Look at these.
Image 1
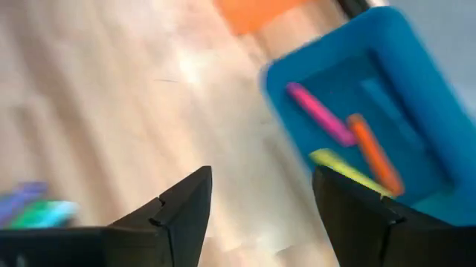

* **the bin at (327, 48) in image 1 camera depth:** 8.5 inches
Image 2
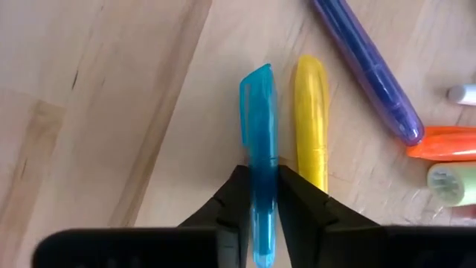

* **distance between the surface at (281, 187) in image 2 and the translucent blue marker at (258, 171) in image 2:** 0.4 inches
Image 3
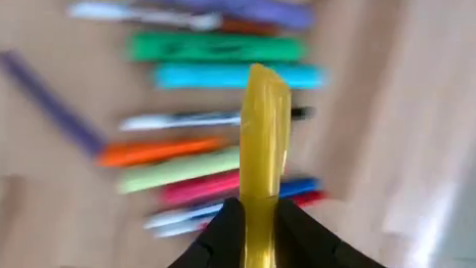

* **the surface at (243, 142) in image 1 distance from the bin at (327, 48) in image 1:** 4.9 inches
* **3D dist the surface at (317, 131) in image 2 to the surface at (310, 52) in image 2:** 1.1 inches
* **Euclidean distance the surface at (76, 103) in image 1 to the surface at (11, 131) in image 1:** 3.8 inches
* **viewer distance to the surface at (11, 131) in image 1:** 12.1 inches
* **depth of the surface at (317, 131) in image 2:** 3.4 inches
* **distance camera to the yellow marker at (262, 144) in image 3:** 3.5 inches
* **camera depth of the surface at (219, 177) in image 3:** 10.0 inches
